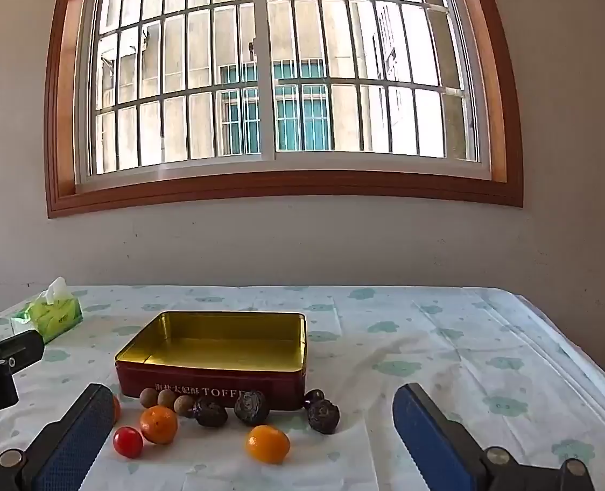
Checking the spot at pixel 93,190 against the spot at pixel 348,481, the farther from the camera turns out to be the spot at pixel 93,190.
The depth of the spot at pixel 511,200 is 86 cm.
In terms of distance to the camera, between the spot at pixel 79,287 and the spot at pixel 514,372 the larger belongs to the spot at pixel 79,287.
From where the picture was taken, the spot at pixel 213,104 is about 107 cm away.
